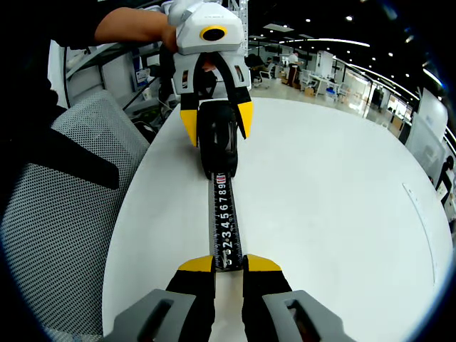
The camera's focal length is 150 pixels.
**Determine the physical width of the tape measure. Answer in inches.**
about 0.9 in

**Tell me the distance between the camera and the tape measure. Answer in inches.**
about 4.9 in

